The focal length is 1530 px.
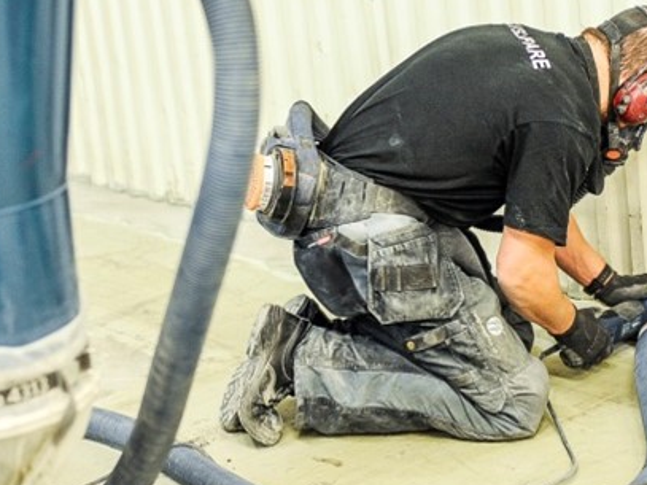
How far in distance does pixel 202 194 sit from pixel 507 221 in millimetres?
1445

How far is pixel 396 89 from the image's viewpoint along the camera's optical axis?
12.2 feet

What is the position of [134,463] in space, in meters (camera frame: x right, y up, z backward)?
(-0.29, -0.34, -2.37)

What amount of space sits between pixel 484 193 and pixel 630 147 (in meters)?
0.39

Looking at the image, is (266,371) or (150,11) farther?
(150,11)

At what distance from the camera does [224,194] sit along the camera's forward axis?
2164 millimetres

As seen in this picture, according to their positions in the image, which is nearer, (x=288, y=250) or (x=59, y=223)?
(x=59, y=223)

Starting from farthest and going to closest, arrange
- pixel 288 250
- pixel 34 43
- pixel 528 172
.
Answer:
1. pixel 288 250
2. pixel 528 172
3. pixel 34 43

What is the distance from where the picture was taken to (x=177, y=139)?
221 inches

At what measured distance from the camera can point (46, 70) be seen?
215 centimetres

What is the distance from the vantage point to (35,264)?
219 centimetres

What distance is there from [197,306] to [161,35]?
3441 millimetres

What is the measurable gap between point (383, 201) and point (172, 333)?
4.96ft

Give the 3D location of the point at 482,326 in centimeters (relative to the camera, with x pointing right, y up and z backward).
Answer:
(38, -20, -367)

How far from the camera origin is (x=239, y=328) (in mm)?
4497

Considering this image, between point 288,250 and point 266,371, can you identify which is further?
point 288,250

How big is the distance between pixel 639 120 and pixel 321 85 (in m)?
1.51

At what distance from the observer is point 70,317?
2253mm

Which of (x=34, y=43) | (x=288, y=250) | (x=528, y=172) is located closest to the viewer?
(x=34, y=43)

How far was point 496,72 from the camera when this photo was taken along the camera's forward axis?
11.7ft

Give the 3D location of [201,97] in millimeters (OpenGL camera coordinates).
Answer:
(-437, 517, -5469)

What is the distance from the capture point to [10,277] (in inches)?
85.0

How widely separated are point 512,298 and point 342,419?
509 millimetres
